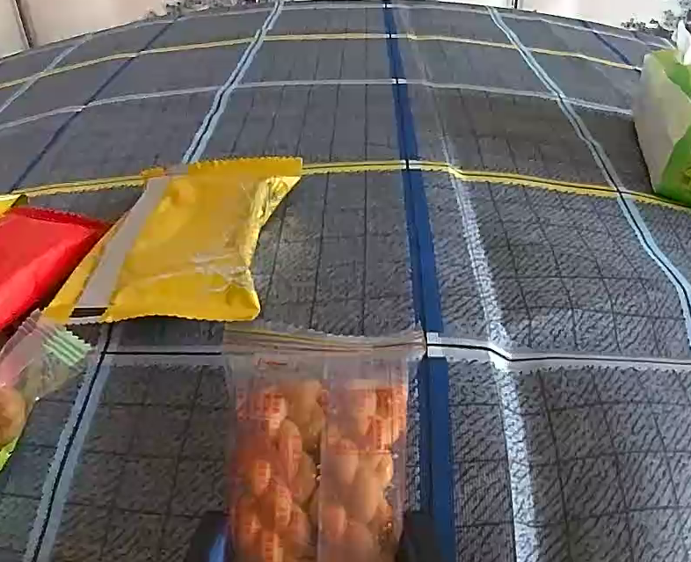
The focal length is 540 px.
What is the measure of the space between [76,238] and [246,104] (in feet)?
0.489

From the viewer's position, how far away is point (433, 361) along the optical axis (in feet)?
0.518

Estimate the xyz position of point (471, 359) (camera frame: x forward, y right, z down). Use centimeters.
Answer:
(15.8, 3.8, 2.3)

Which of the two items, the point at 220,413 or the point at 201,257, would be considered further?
the point at 201,257

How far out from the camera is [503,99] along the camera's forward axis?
1.009 ft

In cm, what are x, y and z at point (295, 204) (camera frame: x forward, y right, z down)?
(22.2, -2.0, -3.2)

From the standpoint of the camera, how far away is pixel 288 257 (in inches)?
7.74

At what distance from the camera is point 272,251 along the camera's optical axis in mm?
199

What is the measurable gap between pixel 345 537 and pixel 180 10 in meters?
1.040

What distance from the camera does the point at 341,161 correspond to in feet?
0.813

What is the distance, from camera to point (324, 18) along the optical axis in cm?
44.7

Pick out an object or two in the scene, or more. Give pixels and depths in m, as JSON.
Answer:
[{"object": "round table", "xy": [630, 478], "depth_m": 0.125}]

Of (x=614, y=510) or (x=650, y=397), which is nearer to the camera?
(x=614, y=510)

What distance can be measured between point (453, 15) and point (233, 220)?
0.391 m

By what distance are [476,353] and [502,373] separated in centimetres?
1.0

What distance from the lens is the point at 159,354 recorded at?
0.164 meters

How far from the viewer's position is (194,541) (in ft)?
0.301

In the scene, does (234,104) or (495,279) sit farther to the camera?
(234,104)
